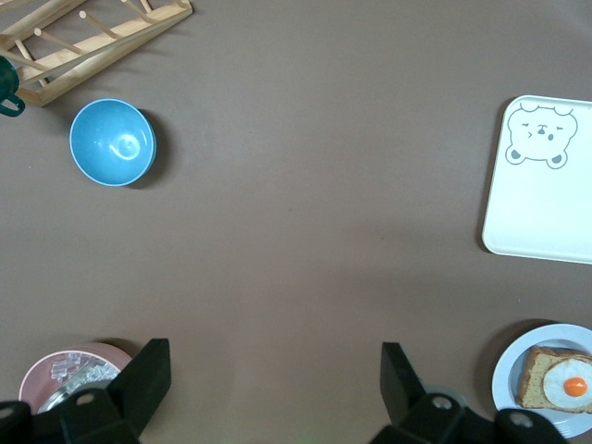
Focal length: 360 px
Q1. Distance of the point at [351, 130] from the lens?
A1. The point at [351, 130] lies at roughly 60 centimetres from the camera.

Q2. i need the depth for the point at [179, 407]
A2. The camera is separated from the point at [179, 407] by 68 centimetres.

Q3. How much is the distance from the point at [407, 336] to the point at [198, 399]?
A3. The point at [198, 399] lies at a distance from the point at [407, 336] of about 41 centimetres.

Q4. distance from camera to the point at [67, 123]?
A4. The camera is separated from the point at [67, 123] by 61 centimetres.

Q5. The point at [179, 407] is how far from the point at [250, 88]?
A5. In the real scene, the point at [250, 88] and the point at [179, 407] are separated by 60 centimetres, point to point.

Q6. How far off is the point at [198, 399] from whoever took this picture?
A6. The range from the camera to the point at [198, 399] is 67 centimetres.

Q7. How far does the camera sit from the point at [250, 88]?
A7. From where the picture was taken, the point at [250, 88] is about 59 centimetres away.

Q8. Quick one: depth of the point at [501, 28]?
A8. The photo places the point at [501, 28] at a depth of 58 centimetres.

